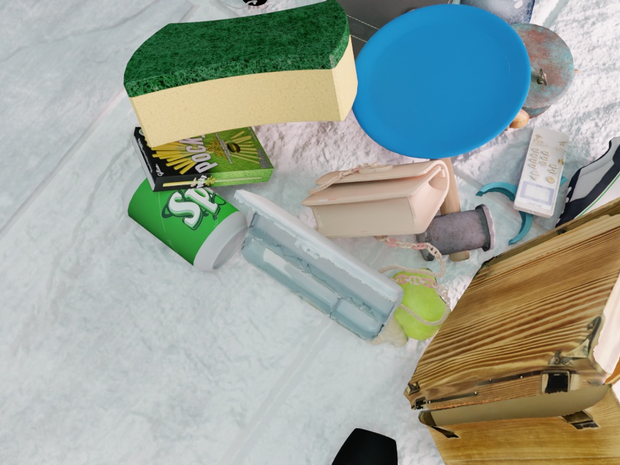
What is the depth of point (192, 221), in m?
0.685
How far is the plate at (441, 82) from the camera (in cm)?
74.1
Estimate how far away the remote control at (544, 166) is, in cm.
78.9
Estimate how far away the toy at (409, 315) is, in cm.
75.0
